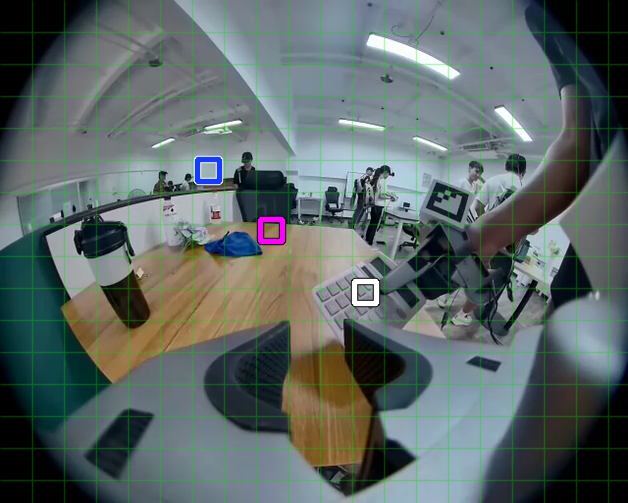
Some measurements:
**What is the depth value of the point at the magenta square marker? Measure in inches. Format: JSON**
{"value_in": 32.4}

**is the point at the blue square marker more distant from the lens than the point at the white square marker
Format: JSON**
{"value": true}

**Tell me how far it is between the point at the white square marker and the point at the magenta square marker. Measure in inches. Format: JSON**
{"value_in": 28.4}

